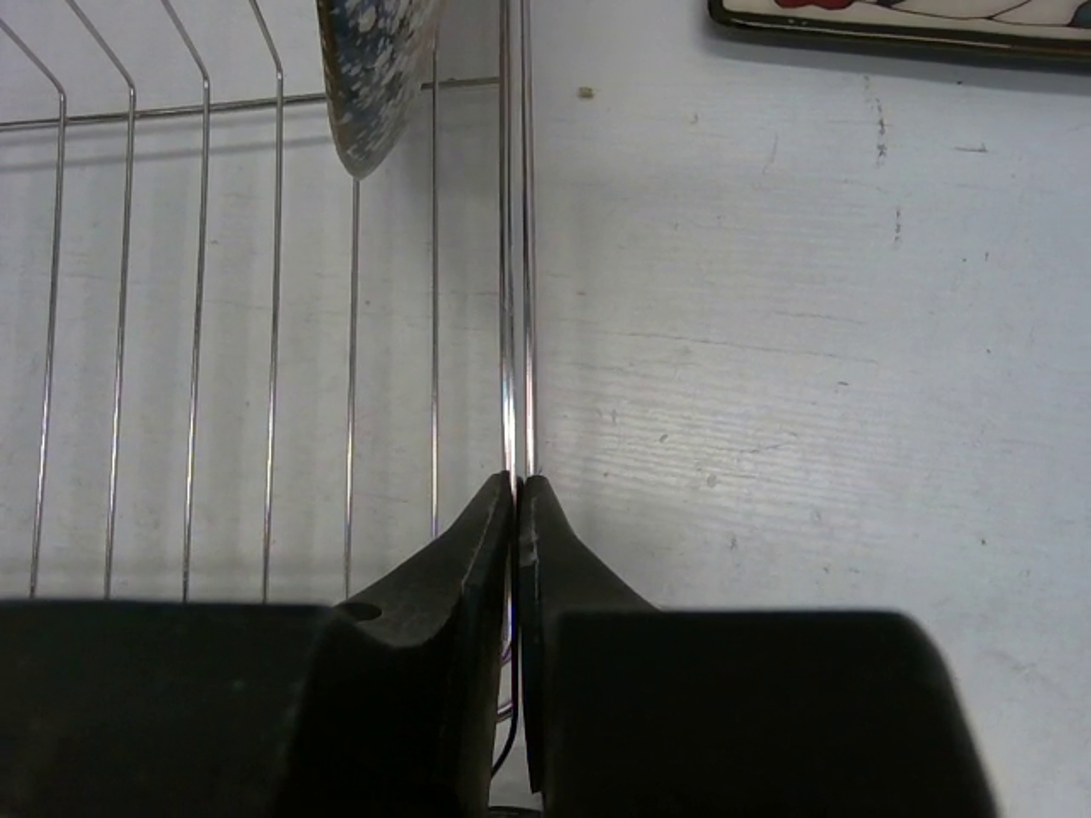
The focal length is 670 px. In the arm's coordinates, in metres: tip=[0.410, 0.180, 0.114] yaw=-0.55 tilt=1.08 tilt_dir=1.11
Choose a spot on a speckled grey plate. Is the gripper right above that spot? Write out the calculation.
Speckled grey plate: at (377, 41)
Going straight down, the gripper lands at: (567, 512)
Error right in the picture ≈ -0.029 m
Error up in the picture ≈ 0.096 m
Picture right, in the arm's axes = (cos(yaw), sin(yaw)) = (cos(-0.55), sin(-0.55)) = (0.853, -0.523)
Picture up, in the arm's axes = (-sin(yaw), cos(yaw)) = (0.523, 0.853)
Move = error right × picture right + error up × picture up = -0.029 × (0.853, -0.523) + 0.096 × (0.523, 0.853) = (0.025, 0.097) m
New position = tip + move = (0.410, 0.180) + (0.025, 0.097) = (0.435, 0.277) m
Length of the move = √(0.025² + 0.097²) = 0.100 m
Lined up (within 0.02 m)? 0.100 ≥ 0.02, so no
